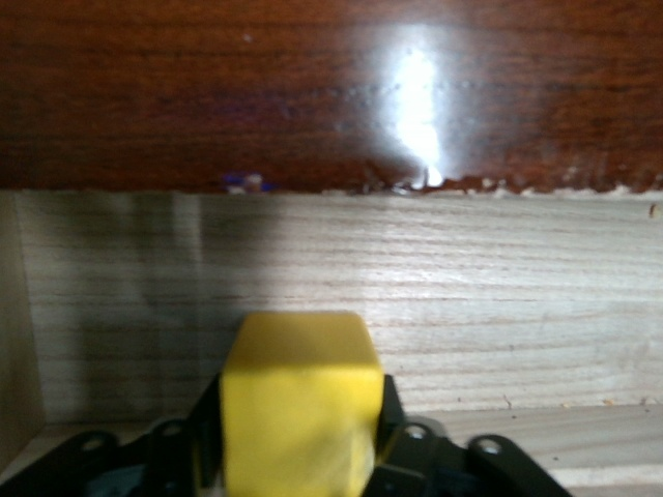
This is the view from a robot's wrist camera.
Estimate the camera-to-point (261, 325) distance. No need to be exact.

6 inches

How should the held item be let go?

Lower it close to the wooden surface before opening the gripper, so it doesn't drop or bounce.

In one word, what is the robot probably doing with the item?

Placing

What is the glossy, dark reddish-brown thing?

It looks like a polished wooden panel, probably part of the furniture, with a chipped edge.

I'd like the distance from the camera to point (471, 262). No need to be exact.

7 inches

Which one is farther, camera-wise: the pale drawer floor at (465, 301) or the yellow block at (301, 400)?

The pale drawer floor

